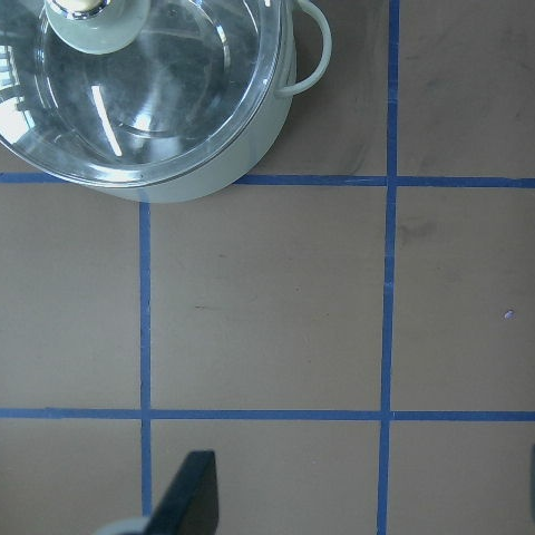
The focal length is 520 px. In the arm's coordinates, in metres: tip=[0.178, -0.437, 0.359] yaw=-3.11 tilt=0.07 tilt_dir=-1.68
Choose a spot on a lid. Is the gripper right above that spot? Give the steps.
Lid: pixel (119, 94)
Going straight down, the gripper lands at: (341, 317)
Gap right in the image ≈ -0.179 m
Gap up in the image ≈ 0.197 m
Image right, in the arm's axes = (cos(yaw), sin(yaw)) = (cos(-3.11), sin(-3.11)) = (-1.000, -0.032)
Image up, in the arm's axes = (-sin(yaw), cos(yaw)) = (0.032, -1.000)
Move = gap right × image right + gap up × image up = -0.179 × (-1.000, -0.032) + 0.197 × (0.032, -1.000) = (0.185, -0.191) m
Goal = tip + move = (0.178, -0.437) + (0.185, -0.191) = (0.363, -0.628) m
Length of the move = √(0.185² + (-0.191)²) = 0.266 m
Lined up (within 0.02 m)? 0.266 ≥ 0.02, so no
